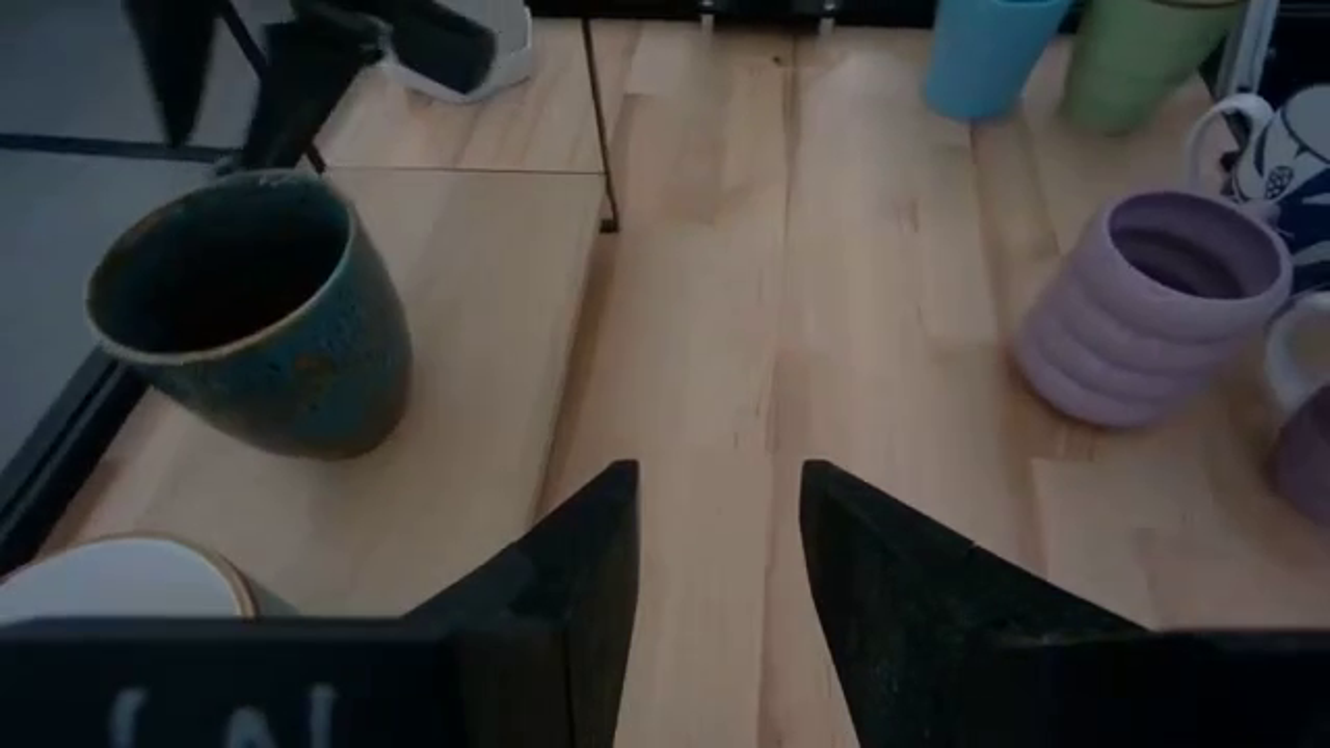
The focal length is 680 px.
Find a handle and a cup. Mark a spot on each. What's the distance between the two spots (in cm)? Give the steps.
Handle: at (1243, 104), depth ≈ 38.4 cm
Cup: at (1208, 269), depth ≈ 34.0 cm
Difference across the image ≈ 11.6 cm
Depth difference = 38.4 - 34.0 = 4.4 cm
Straight-line distance = sqrt(difference across the image^2 + depth difference^2) = sqrt(11.6^2 + 4.4^2) = 12.4 cm
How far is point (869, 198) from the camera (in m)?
0.489
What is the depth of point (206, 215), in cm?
27.1
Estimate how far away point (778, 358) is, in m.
0.413
